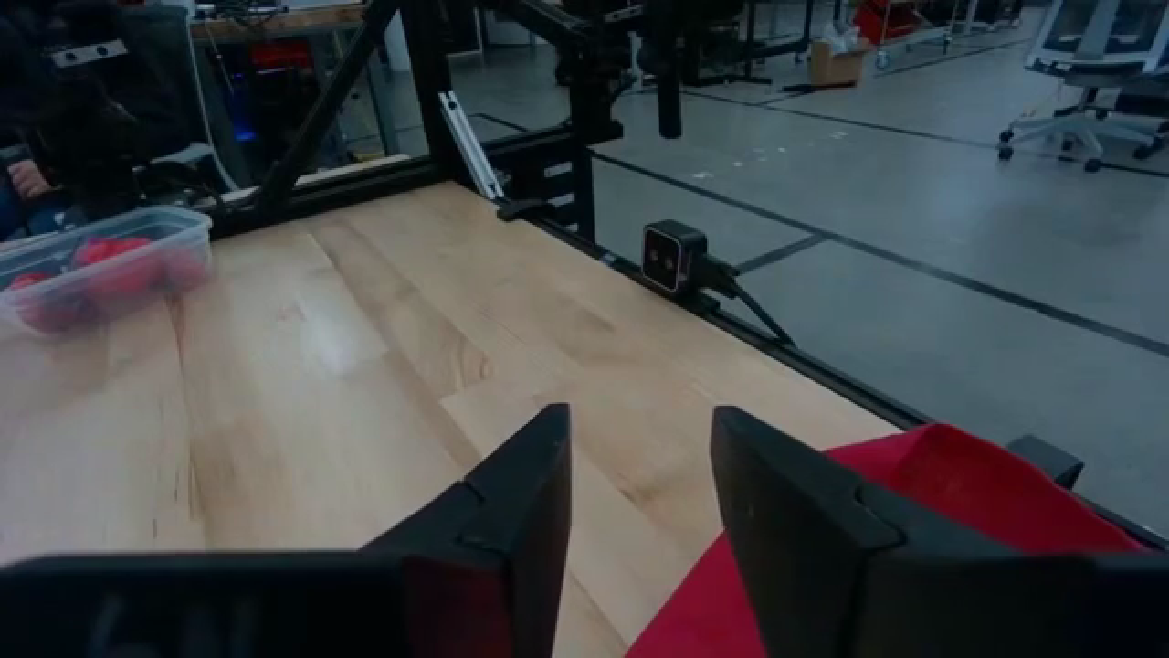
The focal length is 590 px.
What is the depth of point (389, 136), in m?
2.415
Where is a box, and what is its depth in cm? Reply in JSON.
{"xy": [837, 70], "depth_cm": 400.0}
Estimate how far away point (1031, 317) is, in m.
1.634
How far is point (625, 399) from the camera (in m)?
0.366
